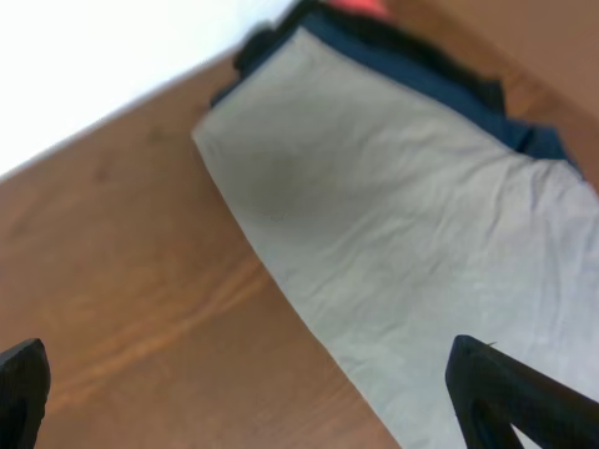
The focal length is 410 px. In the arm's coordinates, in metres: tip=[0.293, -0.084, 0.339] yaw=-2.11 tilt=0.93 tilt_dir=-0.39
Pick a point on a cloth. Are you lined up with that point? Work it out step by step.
Cloth: at (429, 237)
Going straight down, the gripper lands at: (311, 420)
Offset right in the picture ≈ 0.135 m
Offset up in the picture ≈ 0.172 m
Picture right, in the arm's axes = (cos(yaw), sin(yaw)) = (cos(-2.11), sin(-2.11)) = (-0.513, -0.858)
Picture up, in the arm's axes = (-sin(yaw), cos(yaw)) = (0.858, -0.513)
Move = offset right × picture right + offset up × picture up = 0.135 × (-0.513, -0.858) + 0.172 × (0.858, -0.513) = (0.078, -0.204) m
Target = tip + move = (0.293, -0.084) + (0.078, -0.204) = (0.371, -0.288) m
Distance to move = √(0.078² + (-0.204)²) = 0.218 m
Lined up (within 0.02 m)? 0.218 ≥ 0.02, so no
